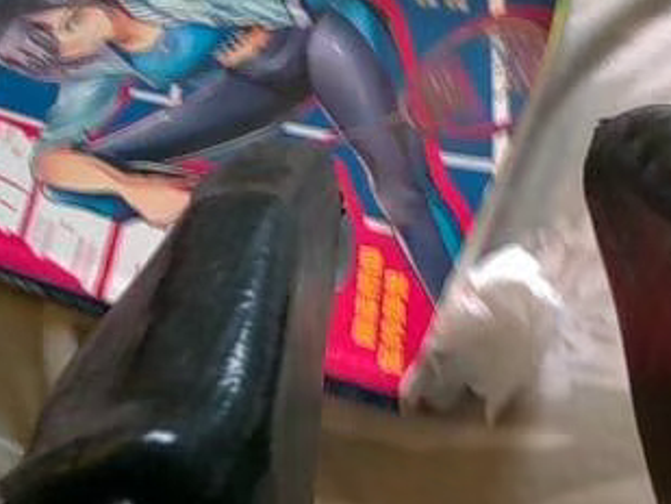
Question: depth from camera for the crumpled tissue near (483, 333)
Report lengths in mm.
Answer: It's 222 mm away.

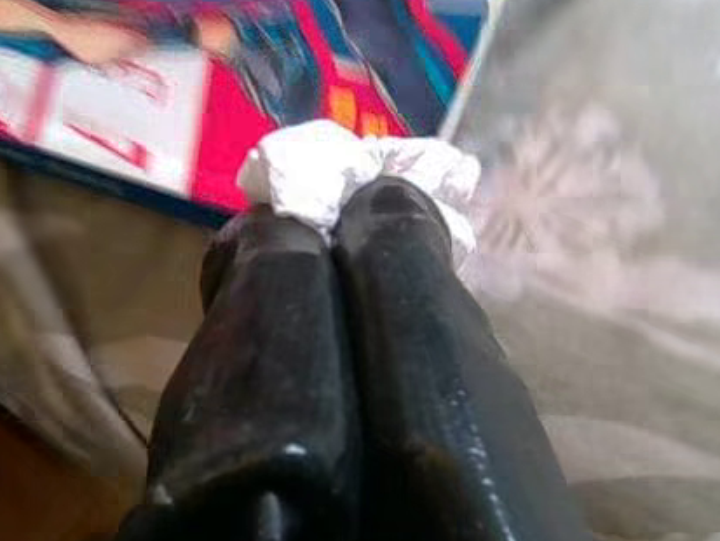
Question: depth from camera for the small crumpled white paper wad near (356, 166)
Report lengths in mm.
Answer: It's 97 mm away.

